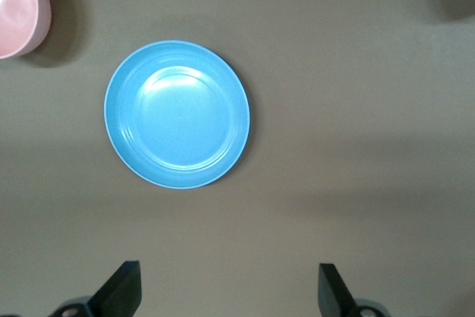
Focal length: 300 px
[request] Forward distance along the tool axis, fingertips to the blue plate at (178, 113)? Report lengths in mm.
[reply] Around 277 mm.
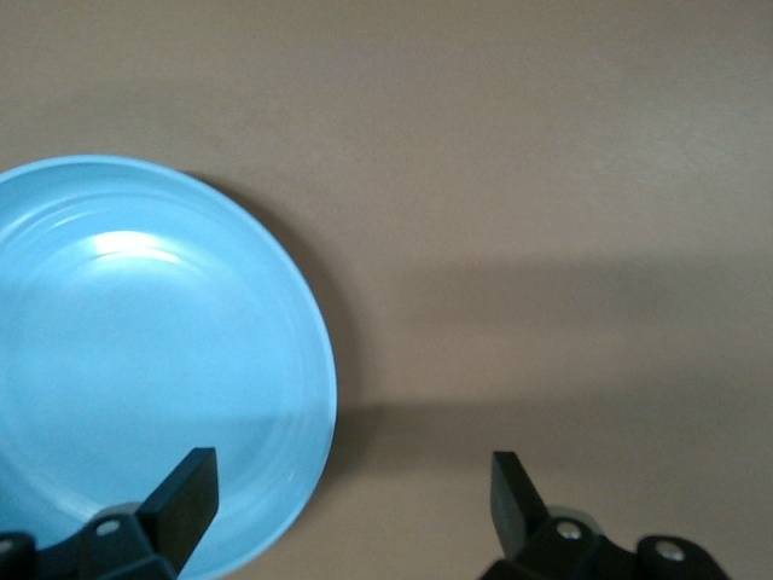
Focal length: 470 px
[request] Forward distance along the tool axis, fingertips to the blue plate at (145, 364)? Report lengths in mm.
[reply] Around 62 mm.
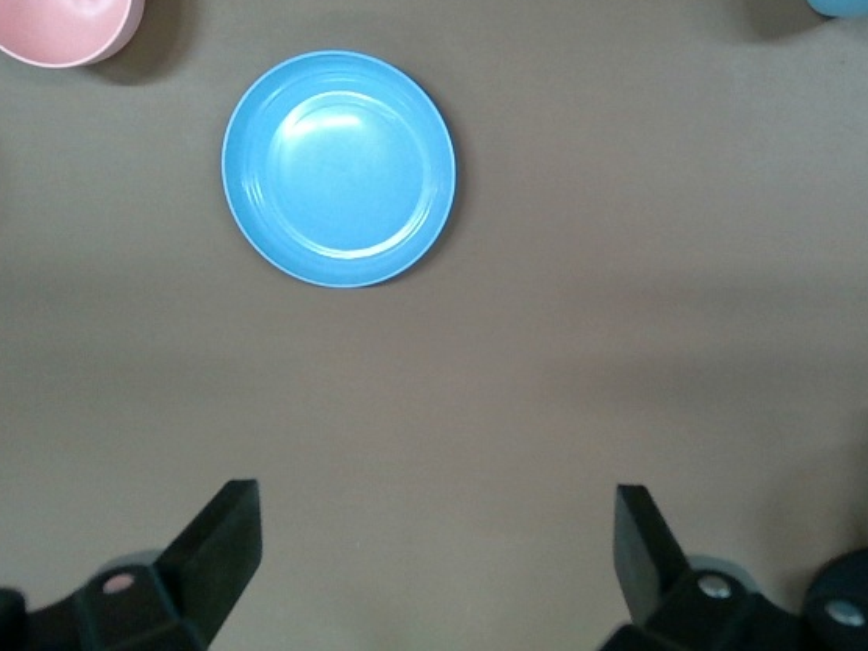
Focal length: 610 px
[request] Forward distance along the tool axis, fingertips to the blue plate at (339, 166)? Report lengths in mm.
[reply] Around 385 mm.
